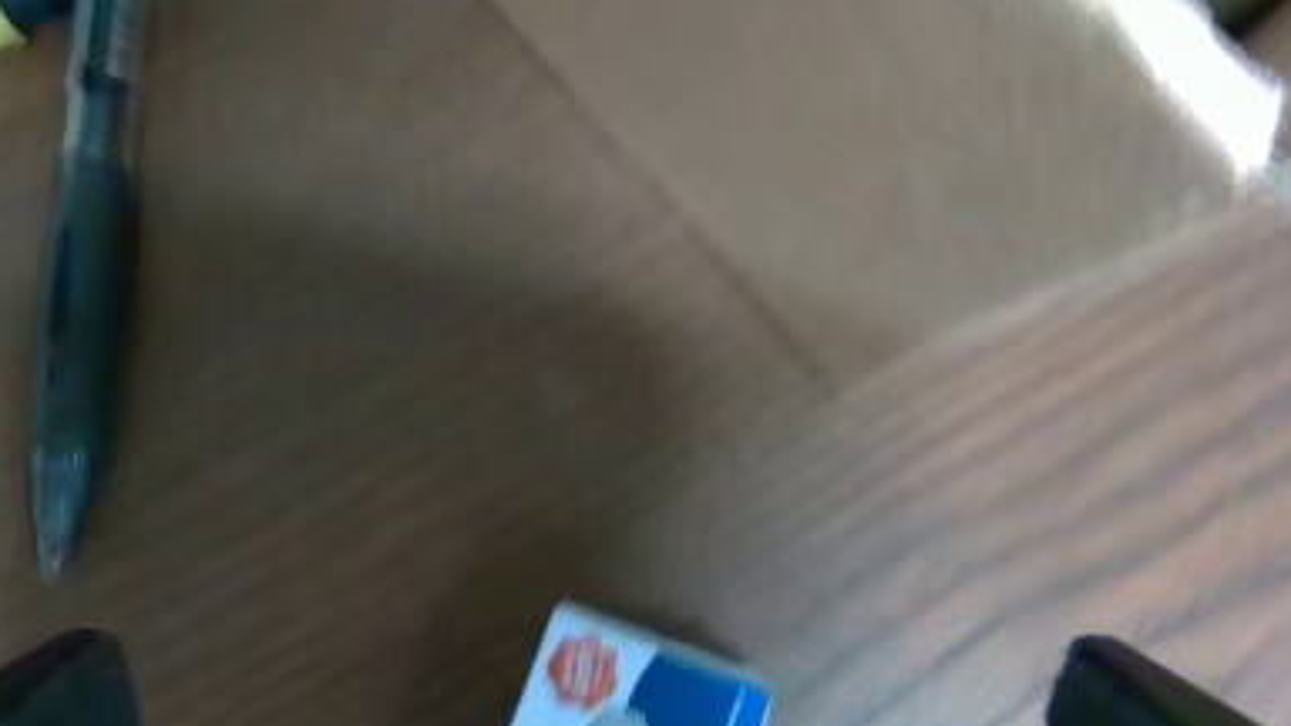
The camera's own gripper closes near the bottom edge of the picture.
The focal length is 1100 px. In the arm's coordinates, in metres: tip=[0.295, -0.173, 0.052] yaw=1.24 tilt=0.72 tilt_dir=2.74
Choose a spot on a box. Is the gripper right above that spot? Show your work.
Box: at (637, 710)
Going straight down, the gripper lands at: (550, 662)
Error right in the image ≈ 0.011 m
Error up in the image ≈ -0.006 m
Image right, in the arm's axes = (cos(yaw), sin(yaw)) = (cos(1.24), sin(1.24)) = (0.325, 0.946)
Image up, in the arm's axes = (-sin(yaw), cos(yaw)) = (-0.946, 0.325)
Move = error right · image right + error up · image up = 0.011 · (0.325, 0.946) + (-0.006) · (-0.946, 0.325) = (0.009, 0.008) m
Goal = tip + move = (0.295, -0.173) + (0.009, 0.008) = (0.304, -0.165) m
Distance to move = √(0.009² + 0.008²) = 0.012 m
Lined up (within 0.02 m)? 0.012 < 0.02, so yes
